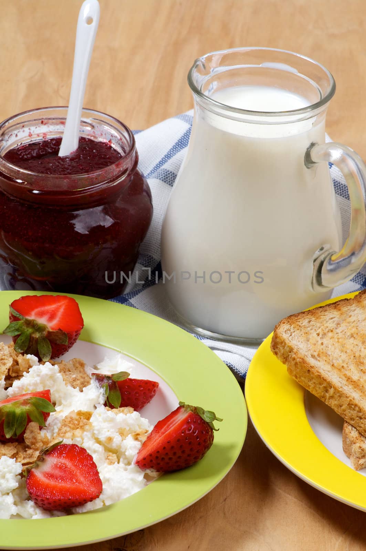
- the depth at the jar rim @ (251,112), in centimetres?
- That's 52.3 cm.
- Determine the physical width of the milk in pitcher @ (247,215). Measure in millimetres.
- Around 97 mm across.
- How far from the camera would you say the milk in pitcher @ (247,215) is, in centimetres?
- 56.2 cm, roughly.
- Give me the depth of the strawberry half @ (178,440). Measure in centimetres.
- Depth: 47.2 cm.
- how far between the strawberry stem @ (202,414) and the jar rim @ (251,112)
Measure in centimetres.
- roughly 15.7 cm
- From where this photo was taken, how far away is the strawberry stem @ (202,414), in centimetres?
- Roughly 48.2 cm from the viewpoint.
